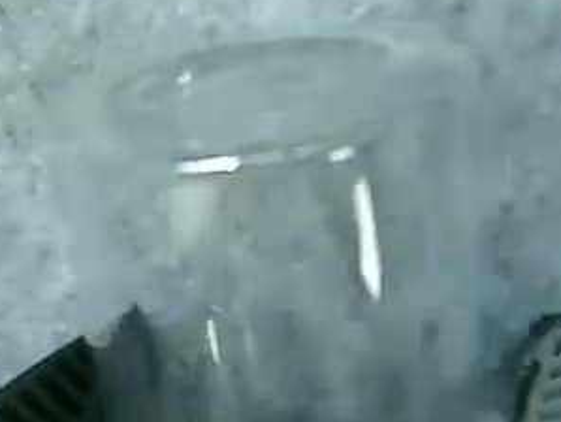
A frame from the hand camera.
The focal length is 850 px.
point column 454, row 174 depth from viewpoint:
9.8 centimeters
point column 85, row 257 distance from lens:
10.1 centimeters
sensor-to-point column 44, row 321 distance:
10.7 centimeters
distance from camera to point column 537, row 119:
9.9 centimeters
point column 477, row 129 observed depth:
9.8 centimeters
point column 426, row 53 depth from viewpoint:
9.5 centimeters
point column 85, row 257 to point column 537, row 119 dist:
5.4 centimeters
